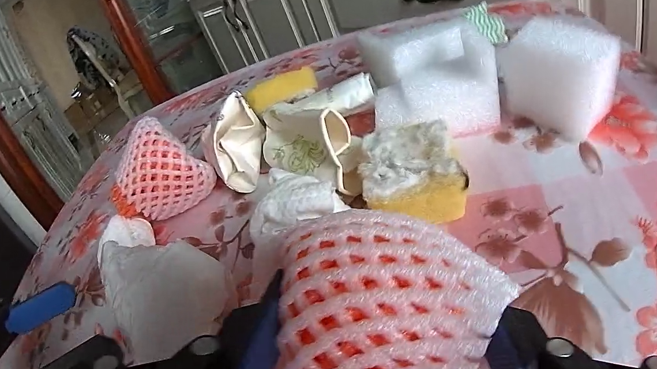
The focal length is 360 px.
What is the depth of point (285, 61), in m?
0.47
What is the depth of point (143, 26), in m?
1.17
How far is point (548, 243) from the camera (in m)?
0.16
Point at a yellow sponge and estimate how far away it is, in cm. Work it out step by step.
Pixel: (414, 178)
Edges: (362, 180), (464, 169)
Size in pixels = sqrt((464 - 362)^2 + (180 - 169)^2) = 103 px
Actual size ≈ 5.3 cm
Depth = focal length * actual size / size in pixels = 360 * 5.3 / 103 = 18.5 cm
